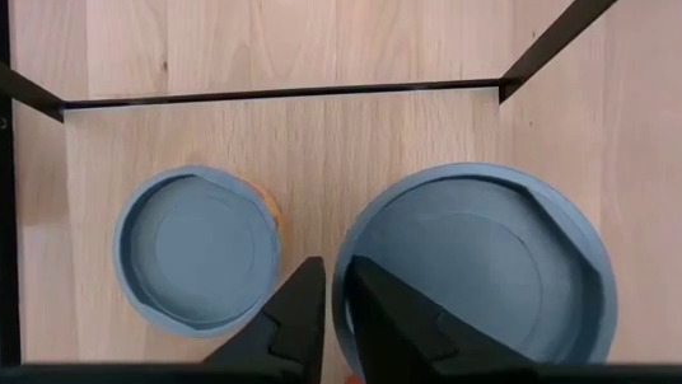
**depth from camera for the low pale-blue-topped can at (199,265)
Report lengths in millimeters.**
Close to 153 mm.

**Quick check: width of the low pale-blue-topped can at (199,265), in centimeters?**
Approximately 6.1 cm.

